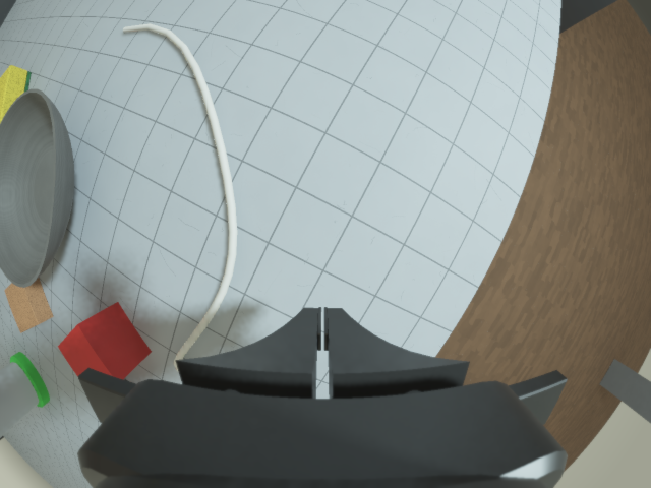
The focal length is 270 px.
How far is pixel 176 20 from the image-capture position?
0.14 metres

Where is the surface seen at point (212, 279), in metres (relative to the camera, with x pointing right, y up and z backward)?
(-0.078, -0.024, -0.172)

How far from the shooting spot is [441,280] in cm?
17.6

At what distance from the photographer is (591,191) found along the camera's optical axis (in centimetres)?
97.0

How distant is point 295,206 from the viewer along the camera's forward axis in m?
0.17

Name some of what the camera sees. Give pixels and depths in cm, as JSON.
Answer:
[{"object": "bowl", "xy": [35, 186], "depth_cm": 15.0}, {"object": "block", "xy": [105, 344], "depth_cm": 13.9}, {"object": "box", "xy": [34, 302], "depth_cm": 15.2}]

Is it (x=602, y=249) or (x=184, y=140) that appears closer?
(x=184, y=140)

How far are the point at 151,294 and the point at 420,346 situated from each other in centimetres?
21.0

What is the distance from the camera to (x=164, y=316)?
6.92 inches

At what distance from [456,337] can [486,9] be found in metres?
1.19

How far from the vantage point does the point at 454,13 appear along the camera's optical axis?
0.473 ft

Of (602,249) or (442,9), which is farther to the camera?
(602,249)

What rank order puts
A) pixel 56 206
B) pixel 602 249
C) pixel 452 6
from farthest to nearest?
pixel 602 249, pixel 452 6, pixel 56 206

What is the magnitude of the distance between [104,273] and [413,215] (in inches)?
9.72

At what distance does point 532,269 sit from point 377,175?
4.277ft

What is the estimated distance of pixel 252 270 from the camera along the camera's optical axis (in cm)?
17.2

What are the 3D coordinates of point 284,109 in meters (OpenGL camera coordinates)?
(-0.027, 0.087, -0.156)

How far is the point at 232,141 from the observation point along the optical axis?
0.521 ft
